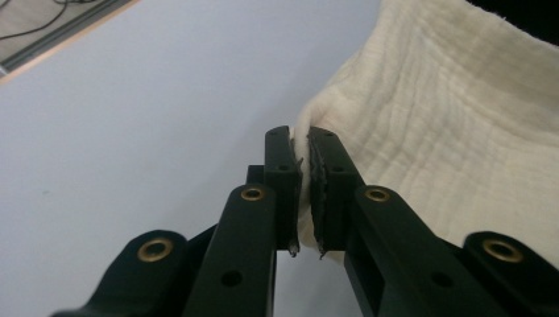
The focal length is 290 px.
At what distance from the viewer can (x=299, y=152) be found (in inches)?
4.36

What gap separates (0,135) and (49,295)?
143 millimetres

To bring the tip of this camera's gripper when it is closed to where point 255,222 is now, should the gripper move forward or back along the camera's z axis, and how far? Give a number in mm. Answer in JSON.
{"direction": "back", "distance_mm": 45}

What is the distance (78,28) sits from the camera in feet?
4.33

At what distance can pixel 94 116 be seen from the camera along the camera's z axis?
231mm

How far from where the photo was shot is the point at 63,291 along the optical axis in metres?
0.17

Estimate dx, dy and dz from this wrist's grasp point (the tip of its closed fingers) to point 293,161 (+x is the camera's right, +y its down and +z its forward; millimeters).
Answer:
(-6, -1, -23)

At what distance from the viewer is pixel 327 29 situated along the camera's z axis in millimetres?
280

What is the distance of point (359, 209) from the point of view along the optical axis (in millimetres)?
71

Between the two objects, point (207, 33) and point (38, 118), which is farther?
point (207, 33)

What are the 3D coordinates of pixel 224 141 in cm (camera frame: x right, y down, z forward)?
(-4.1, -1.3, 21.6)

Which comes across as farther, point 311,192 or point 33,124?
point 33,124

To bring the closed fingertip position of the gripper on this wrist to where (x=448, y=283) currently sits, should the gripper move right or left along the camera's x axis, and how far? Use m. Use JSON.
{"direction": "right", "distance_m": 0.020}

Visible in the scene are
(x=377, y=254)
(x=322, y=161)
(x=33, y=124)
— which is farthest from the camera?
(x=33, y=124)

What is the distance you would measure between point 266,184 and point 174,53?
0.23 m

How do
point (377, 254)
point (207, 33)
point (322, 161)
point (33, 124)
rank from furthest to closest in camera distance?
point (207, 33) > point (33, 124) > point (322, 161) > point (377, 254)

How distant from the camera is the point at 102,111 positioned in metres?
0.23

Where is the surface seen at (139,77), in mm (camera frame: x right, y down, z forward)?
(-125, -72, 253)

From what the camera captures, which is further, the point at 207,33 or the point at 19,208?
the point at 207,33

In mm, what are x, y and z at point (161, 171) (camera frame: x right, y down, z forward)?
(-85, 9, 205)

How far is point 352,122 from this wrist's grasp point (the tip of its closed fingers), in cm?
5.3

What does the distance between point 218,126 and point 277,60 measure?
0.09m

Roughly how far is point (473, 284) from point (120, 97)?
0.27m

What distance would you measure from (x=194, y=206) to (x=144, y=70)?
14.5 cm

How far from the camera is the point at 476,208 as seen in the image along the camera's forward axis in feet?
0.56

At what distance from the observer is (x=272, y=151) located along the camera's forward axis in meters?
0.09

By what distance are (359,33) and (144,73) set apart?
0.20 meters
